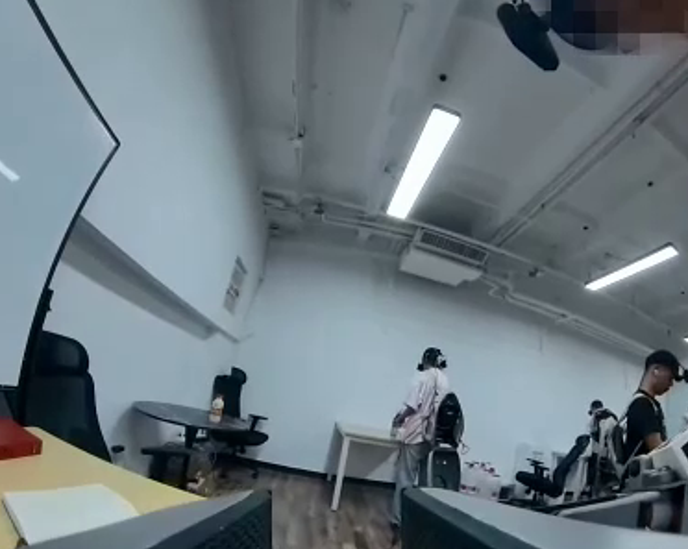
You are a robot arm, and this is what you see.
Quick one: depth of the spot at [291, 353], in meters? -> About 3.316 meters.
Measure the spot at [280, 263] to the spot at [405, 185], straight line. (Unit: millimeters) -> About 2046 millimeters.
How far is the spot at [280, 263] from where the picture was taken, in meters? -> About 3.805 meters.
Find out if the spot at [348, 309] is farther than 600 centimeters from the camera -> No.
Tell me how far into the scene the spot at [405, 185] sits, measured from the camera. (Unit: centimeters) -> About 241.1 centimeters.
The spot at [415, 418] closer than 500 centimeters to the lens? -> Yes.
